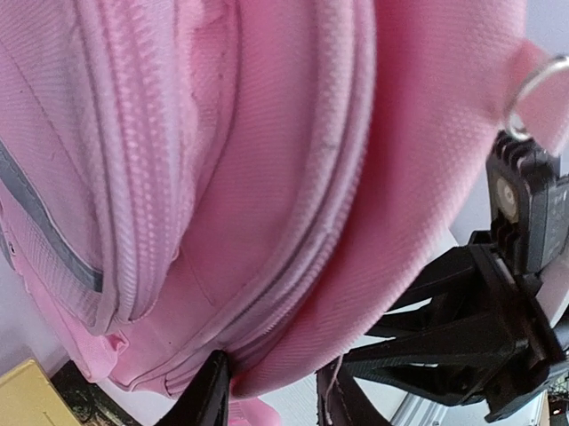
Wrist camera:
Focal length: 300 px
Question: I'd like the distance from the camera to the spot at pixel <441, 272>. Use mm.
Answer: 142 mm

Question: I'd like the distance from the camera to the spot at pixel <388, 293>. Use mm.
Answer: 63 mm

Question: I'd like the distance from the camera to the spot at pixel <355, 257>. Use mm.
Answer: 67 mm

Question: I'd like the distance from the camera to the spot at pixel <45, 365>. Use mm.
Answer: 209 mm

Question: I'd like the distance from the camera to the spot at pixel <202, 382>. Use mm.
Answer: 70 mm

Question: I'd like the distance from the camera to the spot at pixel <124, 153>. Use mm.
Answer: 53 mm

